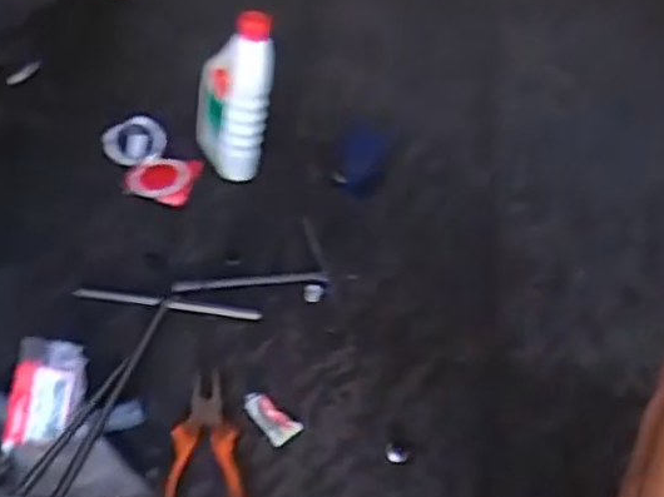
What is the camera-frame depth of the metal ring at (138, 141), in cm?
98.8
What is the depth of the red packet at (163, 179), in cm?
95.4
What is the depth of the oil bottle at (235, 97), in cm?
92.1
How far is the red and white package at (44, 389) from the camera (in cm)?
69.9
